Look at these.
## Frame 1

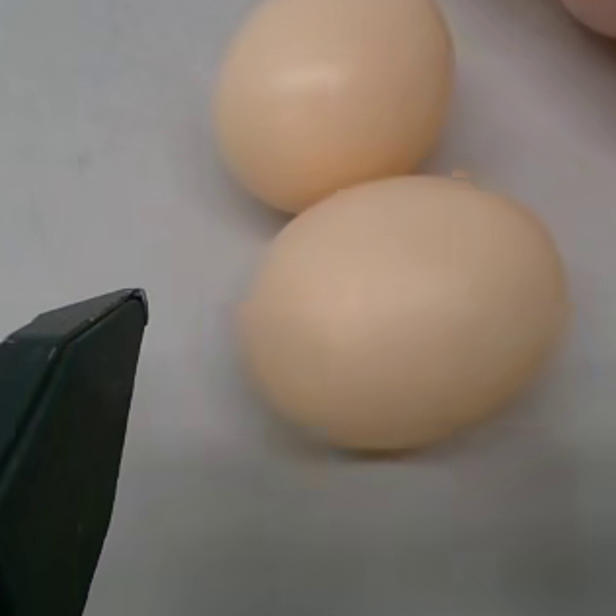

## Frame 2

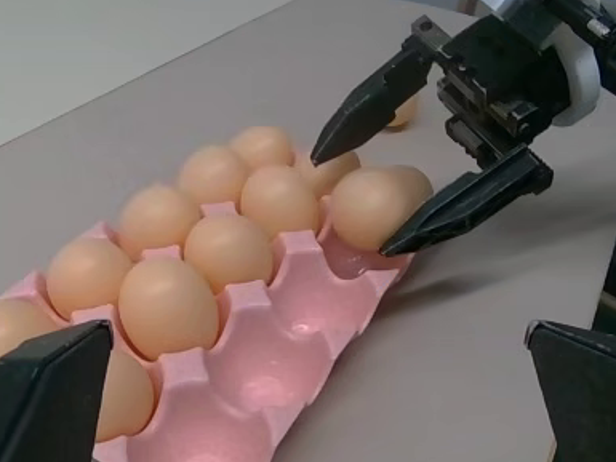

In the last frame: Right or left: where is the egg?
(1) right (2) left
(2)
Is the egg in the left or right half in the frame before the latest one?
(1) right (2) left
(1)
